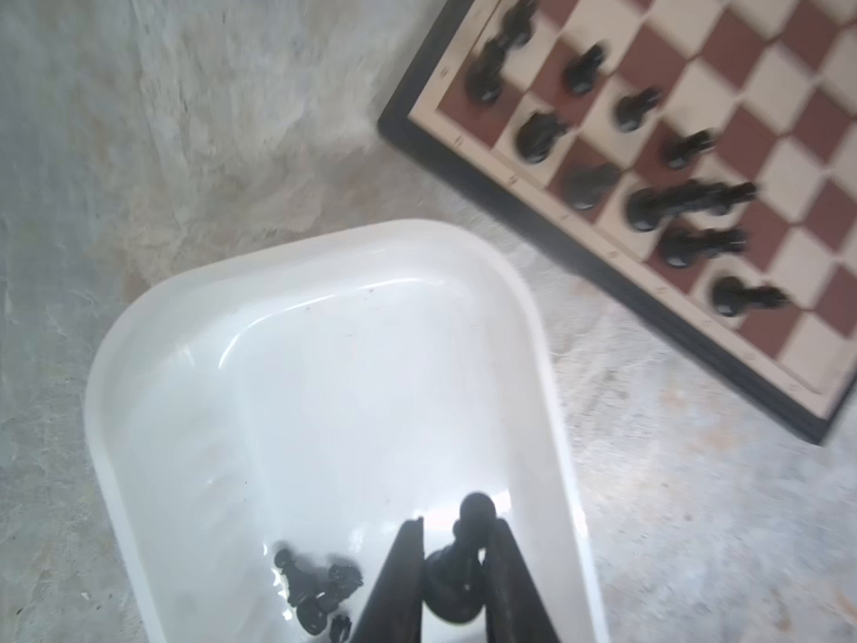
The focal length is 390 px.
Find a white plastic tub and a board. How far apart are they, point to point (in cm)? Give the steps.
White plastic tub: pixel (319, 387), depth: about 20.3 cm
Board: pixel (851, 81), depth: about 20.9 cm
Offset in the image plane: about 31.9 cm
Depth offset = 20.9 - 20.3 = 0.6 cm
Distance = sqrt(offset in the image plane^2 + depth offset^2) = sqrt(31.9^2 + 0.6^2) = 31.9 cm
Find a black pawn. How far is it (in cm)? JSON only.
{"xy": [734, 297], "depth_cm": 19.9}
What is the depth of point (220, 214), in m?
0.20
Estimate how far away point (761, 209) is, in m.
0.21
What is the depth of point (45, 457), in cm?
19.3
